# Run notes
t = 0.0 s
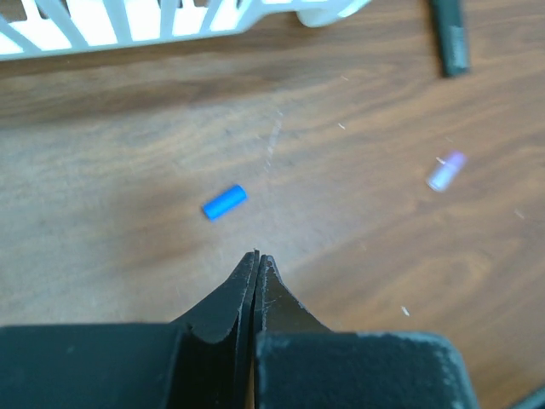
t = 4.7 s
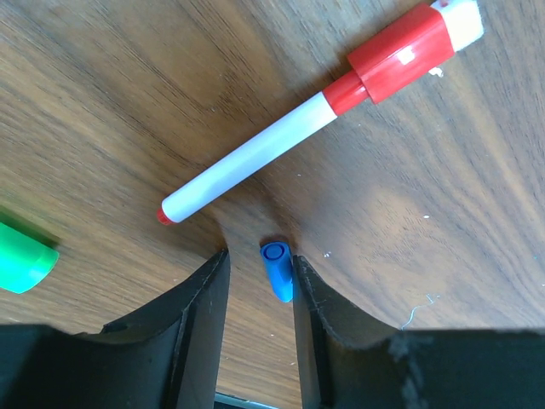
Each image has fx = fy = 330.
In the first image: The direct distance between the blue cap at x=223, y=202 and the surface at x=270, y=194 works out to four centimetres.
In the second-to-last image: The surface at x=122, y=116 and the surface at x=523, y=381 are forty-seven centimetres apart.
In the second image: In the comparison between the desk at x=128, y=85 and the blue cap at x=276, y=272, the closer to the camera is the desk.
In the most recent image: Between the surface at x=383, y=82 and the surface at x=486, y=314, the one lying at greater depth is the surface at x=486, y=314.
